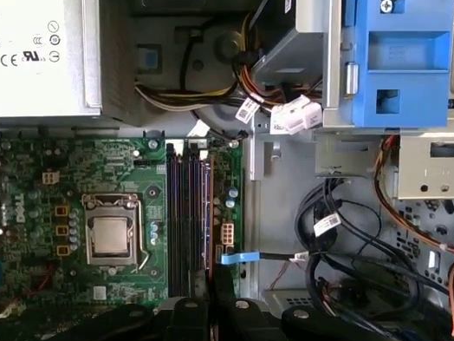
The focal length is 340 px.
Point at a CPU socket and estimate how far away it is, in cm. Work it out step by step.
Location: (113, 215)
Endpoints: (111, 194), (113, 266)
Size in pixels = sqrt((113 - 111)^2 + (266 - 194)^2) = 72 px
Real size: about 6.6 cm
Depth = focal length * real size / size in pixels = 340 * 6.6 / 72 = 31.2 cm
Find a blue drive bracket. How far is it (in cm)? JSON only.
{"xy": [398, 16], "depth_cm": 14.9}
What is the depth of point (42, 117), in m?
0.174
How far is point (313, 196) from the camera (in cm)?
32.3
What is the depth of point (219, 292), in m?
0.134
